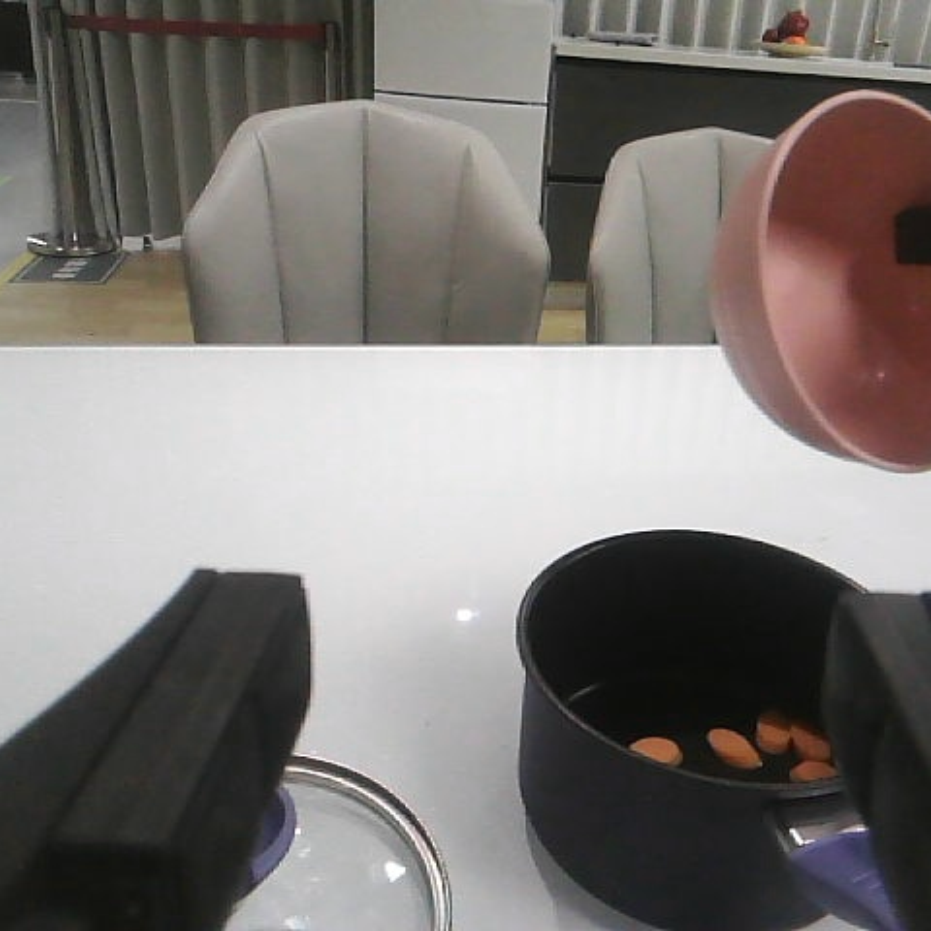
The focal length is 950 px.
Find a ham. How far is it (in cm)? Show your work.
Pixel: (739, 741)
Edges: (707, 735), (760, 762)
Span in pixels = sqrt((760 - 707)^2 + (762 - 735)^2) = 59 px
True span ≈ 2.7 cm
Distance from the camera = focal length * true span / span in pixels = 950 * 2.7 / 59 = 43.5 cm
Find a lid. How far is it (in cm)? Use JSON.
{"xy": [352, 873], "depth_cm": 38.1}
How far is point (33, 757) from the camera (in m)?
0.072
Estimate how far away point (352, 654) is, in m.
0.500
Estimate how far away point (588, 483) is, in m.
0.699
